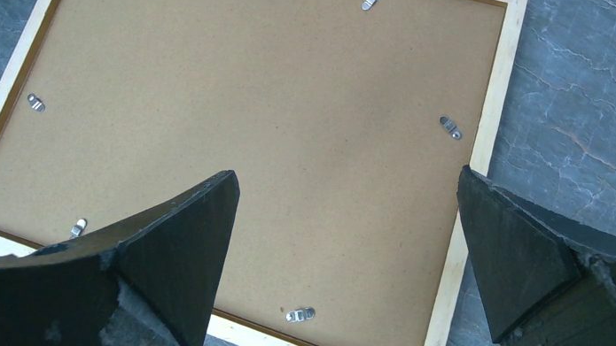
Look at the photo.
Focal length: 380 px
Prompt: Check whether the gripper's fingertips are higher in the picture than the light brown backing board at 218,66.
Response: no

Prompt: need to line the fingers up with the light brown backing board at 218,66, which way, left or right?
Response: left

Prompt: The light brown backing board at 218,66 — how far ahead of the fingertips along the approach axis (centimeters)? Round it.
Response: 18

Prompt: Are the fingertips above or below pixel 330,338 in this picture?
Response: above

